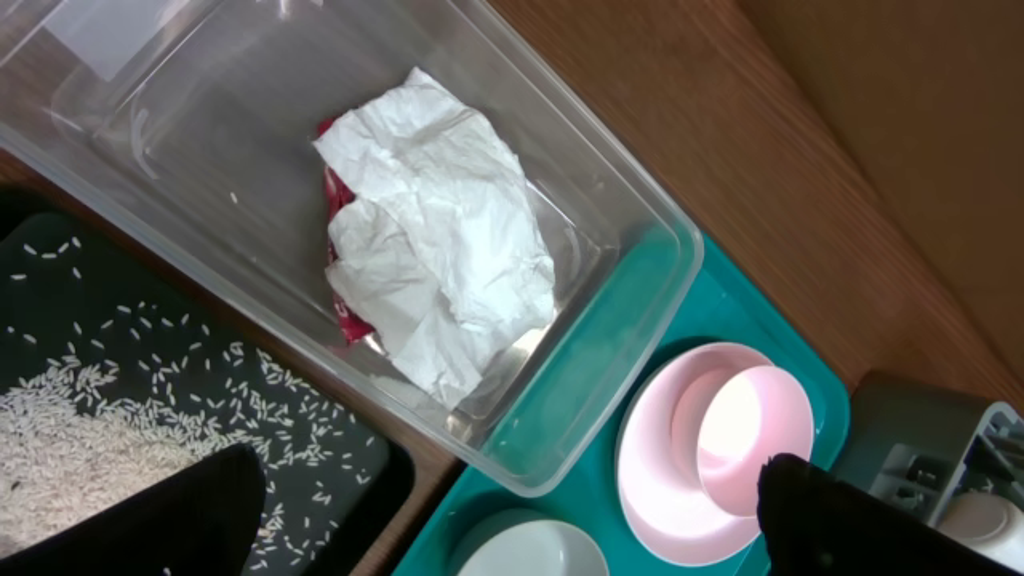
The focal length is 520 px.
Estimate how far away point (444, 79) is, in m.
0.334
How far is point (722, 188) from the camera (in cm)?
44.5
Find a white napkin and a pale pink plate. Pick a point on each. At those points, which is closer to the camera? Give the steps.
White napkin: pixel (442, 271), depth ~ 30.5 cm
Pale pink plate: pixel (692, 535), depth ~ 44.4 cm
Compare the depths: 30.5 < 44.4
Closer: white napkin
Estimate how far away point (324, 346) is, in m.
0.326
